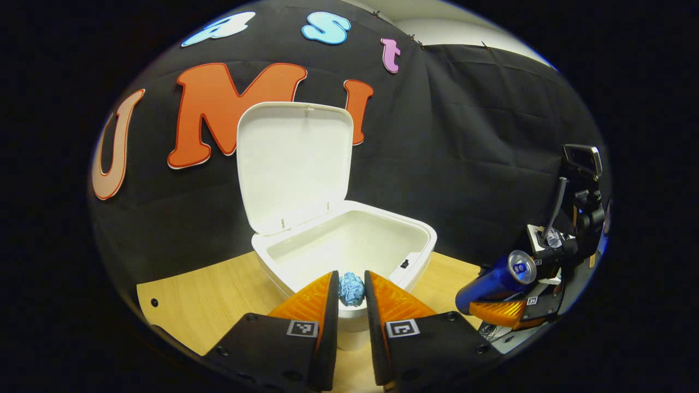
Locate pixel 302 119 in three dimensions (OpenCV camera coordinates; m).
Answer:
(-0.065, -0.128, 0.210)

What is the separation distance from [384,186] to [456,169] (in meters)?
0.397

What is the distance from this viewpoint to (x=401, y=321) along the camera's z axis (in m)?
0.064

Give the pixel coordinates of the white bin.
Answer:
[420,246]

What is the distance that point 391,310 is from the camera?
0.082m

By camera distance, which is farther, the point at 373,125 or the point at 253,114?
the point at 373,125

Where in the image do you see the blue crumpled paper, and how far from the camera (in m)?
(351, 289), 0.120 m

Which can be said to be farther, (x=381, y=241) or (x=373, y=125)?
(x=373, y=125)

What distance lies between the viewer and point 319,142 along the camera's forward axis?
0.828 feet

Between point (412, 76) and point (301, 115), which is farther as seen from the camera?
point (412, 76)

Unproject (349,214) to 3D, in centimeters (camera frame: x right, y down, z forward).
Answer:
(0.0, 2.9, 32.5)

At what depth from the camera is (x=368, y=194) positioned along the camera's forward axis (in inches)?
34.89

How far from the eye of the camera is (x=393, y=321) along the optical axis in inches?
2.59

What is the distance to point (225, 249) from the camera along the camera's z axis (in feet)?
1.475

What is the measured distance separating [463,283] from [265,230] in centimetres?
56.2

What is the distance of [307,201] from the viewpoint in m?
0.280

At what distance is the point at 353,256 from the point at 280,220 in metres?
0.184

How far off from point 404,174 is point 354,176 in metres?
0.322

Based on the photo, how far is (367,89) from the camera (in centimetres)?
60.3
